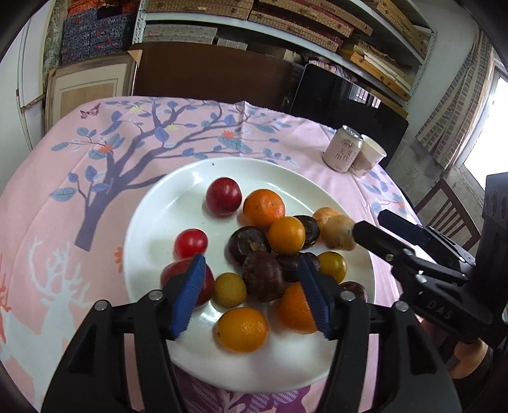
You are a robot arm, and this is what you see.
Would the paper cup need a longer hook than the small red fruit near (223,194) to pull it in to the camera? Yes
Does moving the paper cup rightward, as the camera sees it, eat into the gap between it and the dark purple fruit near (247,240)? No
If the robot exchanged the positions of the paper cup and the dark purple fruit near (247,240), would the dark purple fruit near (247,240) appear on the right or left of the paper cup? Right
